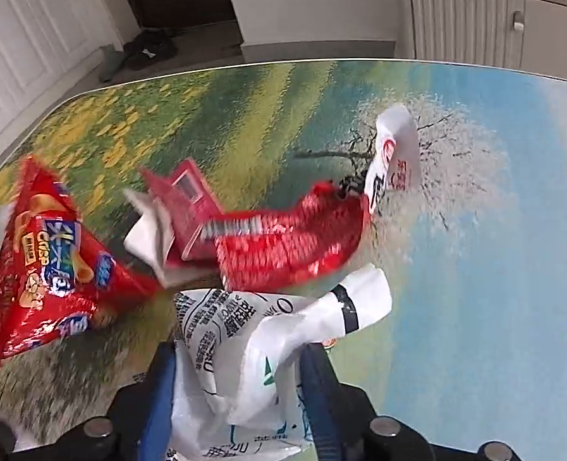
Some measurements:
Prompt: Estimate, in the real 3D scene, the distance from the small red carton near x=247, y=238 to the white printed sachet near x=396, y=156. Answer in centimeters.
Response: 8.3

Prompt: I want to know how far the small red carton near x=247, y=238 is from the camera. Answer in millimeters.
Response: 150

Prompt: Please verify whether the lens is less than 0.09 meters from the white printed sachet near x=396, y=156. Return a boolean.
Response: false

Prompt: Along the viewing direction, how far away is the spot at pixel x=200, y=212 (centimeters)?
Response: 15.8

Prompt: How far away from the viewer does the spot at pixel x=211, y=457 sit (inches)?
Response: 4.0

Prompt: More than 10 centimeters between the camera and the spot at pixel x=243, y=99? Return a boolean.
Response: true

